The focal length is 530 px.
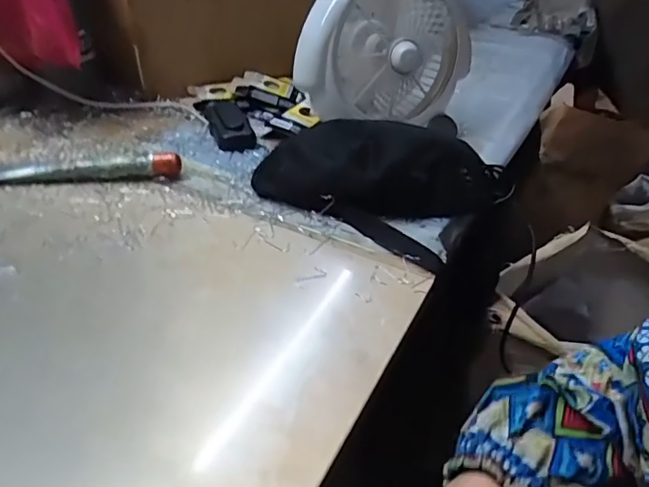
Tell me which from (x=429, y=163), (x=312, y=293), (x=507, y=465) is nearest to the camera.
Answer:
(x=507, y=465)

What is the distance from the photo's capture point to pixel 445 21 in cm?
71.5

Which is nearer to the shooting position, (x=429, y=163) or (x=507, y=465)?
(x=507, y=465)

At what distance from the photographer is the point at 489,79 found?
104.7 centimetres

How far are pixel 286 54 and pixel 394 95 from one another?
0.305 meters

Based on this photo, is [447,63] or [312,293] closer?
[312,293]

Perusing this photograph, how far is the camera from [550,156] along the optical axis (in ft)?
2.823

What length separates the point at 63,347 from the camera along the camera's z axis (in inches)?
17.14

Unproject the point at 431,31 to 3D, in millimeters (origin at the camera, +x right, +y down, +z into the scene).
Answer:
(153, -298, 740)

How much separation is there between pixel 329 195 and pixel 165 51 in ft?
1.971

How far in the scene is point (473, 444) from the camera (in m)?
0.306

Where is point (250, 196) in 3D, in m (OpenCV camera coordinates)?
(-0.082, -0.053, 0.610)

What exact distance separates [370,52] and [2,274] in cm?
48.0

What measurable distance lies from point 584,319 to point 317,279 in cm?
55.0

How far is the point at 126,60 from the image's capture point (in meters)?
0.794

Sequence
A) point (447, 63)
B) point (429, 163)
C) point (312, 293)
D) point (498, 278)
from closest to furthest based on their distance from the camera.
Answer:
point (312, 293), point (429, 163), point (498, 278), point (447, 63)

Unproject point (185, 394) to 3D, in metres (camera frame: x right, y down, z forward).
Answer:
(-0.103, 0.114, 0.405)

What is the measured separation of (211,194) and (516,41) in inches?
35.99

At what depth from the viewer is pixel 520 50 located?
1.164 m

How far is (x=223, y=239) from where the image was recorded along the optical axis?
0.555 metres

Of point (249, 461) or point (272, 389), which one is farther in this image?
point (272, 389)

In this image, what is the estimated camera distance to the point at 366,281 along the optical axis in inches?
20.24

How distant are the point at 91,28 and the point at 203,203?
342 millimetres
